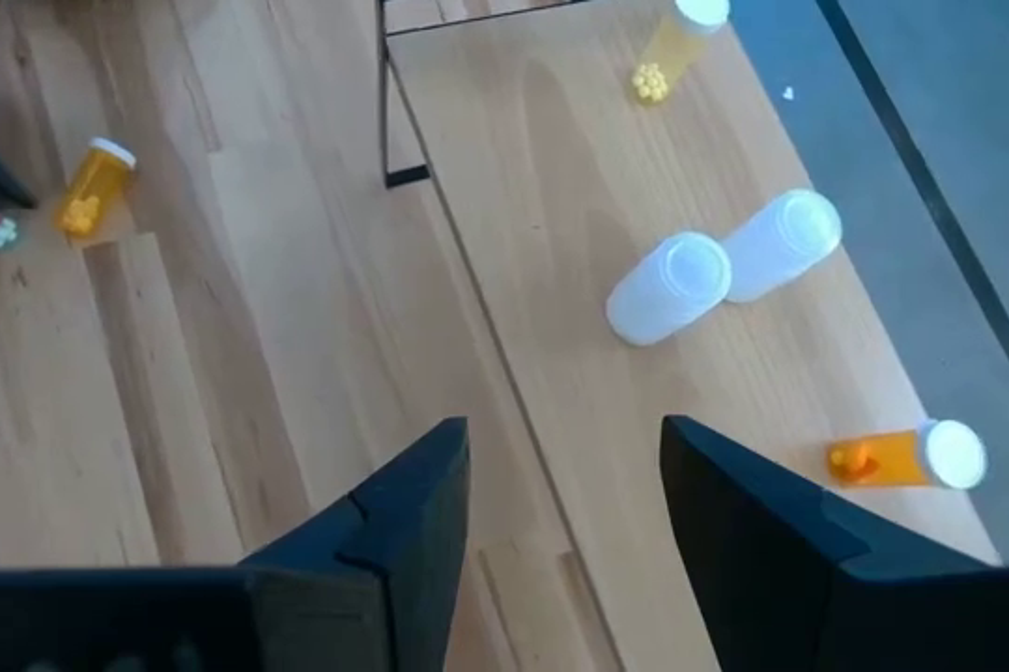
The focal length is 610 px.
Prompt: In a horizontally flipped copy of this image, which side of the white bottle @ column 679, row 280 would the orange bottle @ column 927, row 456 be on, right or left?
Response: Left.

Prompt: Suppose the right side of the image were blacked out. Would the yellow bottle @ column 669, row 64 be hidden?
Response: Yes.

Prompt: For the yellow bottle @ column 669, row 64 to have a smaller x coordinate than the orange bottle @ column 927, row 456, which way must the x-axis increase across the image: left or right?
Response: Right.

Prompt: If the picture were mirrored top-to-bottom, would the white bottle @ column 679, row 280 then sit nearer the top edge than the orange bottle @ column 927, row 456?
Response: No.

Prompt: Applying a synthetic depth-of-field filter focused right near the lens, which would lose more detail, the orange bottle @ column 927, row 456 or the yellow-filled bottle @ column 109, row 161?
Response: The yellow-filled bottle.

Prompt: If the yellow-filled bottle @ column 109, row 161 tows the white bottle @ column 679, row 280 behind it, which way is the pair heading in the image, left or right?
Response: Left.

